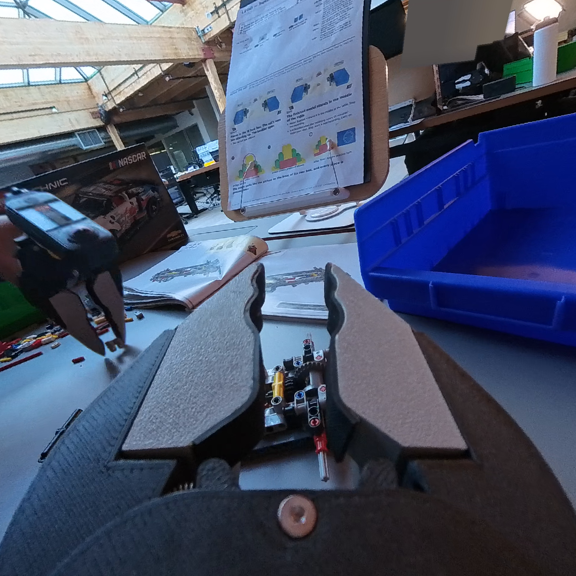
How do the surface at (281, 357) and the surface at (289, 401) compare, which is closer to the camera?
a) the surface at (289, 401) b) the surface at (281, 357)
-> a)
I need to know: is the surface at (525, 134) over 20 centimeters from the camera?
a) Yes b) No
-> a)
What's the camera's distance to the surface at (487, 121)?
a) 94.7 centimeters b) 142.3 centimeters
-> b)
